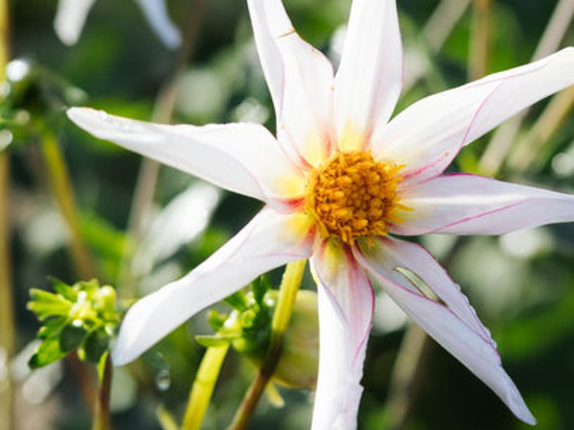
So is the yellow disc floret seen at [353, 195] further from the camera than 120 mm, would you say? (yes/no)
Yes
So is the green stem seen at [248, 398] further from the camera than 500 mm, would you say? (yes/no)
No
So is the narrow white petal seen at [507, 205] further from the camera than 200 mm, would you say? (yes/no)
Yes
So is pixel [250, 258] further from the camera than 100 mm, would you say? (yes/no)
Yes
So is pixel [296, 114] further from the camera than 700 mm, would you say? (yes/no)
No
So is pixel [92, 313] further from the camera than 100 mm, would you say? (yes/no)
Yes
